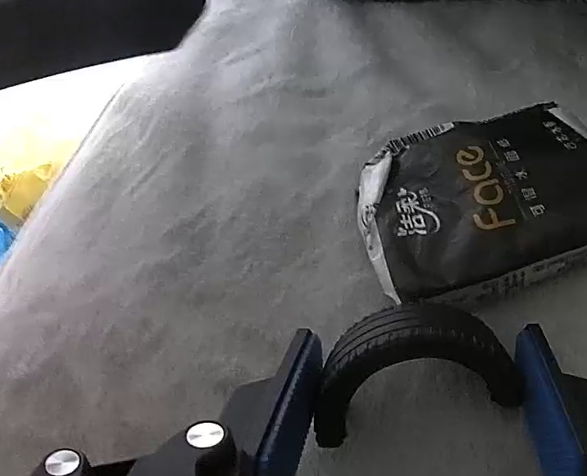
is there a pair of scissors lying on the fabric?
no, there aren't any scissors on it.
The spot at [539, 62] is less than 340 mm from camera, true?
yep
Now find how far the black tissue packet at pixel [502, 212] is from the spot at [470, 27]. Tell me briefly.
About 127 mm, straight-line.
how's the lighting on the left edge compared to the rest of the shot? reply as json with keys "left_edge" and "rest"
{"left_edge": "very bright, washed out", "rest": "dim and greyish"}
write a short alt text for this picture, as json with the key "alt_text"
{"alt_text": "a black curved ridged object between two gripper fingers, with a dark packet labelled face lying on grey fabric"}
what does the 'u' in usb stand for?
universal
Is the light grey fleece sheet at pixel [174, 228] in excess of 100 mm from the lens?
yep
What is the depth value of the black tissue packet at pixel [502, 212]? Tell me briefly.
Approximately 124 mm.
